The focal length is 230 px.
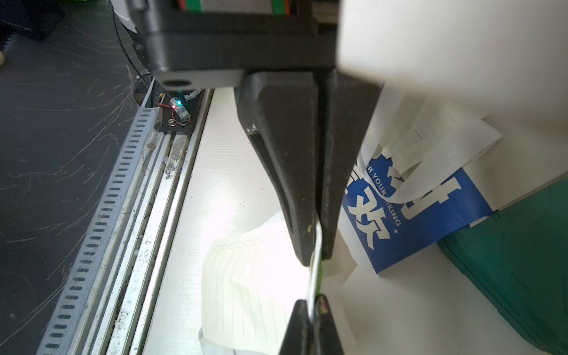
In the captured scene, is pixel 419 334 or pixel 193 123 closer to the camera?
pixel 419 334

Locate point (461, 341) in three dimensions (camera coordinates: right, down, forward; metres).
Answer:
(0.245, 0.211, 0.298)

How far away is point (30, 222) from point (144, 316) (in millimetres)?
249

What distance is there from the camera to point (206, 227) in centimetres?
39.2

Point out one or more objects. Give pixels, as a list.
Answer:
- receipt [251,294]

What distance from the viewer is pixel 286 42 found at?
0.085 m

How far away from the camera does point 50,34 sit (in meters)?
0.613

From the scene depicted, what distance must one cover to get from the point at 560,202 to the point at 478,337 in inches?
8.70

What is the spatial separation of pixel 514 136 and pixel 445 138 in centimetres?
4.9

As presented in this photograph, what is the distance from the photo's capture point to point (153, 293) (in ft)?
1.173

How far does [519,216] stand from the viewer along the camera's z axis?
0.995 feet

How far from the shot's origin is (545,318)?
0.256 meters

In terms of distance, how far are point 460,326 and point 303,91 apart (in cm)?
39.5

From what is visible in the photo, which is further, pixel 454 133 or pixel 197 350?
pixel 197 350

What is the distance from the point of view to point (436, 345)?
29.9 centimetres

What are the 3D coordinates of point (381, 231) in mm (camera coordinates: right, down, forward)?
(132, 68, 301)

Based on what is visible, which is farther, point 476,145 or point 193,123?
point 193,123

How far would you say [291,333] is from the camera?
7.5 cm
